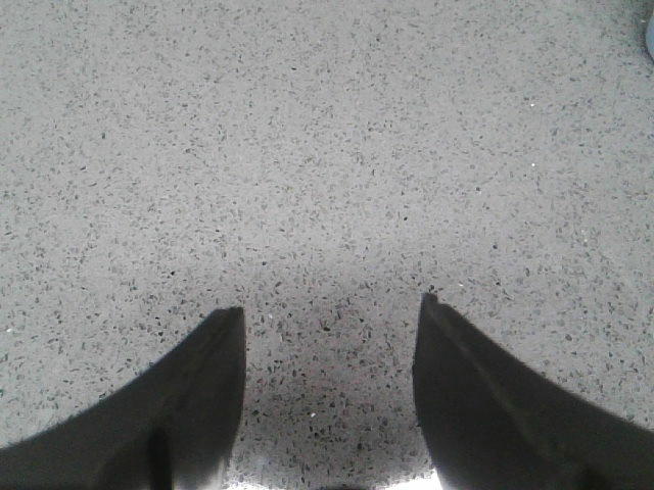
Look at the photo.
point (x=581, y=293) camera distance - 0.252 metres
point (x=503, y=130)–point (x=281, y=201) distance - 0.132 metres
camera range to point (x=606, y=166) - 0.277 metres
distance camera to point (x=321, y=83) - 0.296 metres
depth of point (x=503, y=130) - 0.285 metres
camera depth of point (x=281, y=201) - 0.270 metres
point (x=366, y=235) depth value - 0.263 metres
